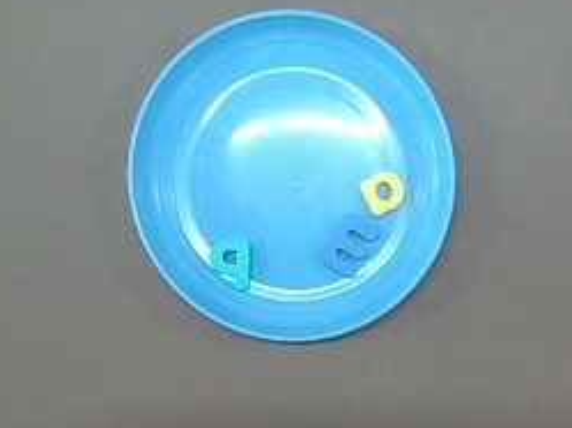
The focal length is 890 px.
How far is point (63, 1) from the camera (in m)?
0.541
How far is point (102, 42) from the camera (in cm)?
54.6
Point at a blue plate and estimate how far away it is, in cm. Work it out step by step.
Location: (290, 150)
Opposite edges: (291, 12), (291, 341)
Apparent size = 341 − 12 = 329 px
Actual size ≈ 19.7 cm
Depth = focal length × actual size / apparent size = 890 × 19.7 / 329 = 53.3 cm
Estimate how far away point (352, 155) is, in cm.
55.3
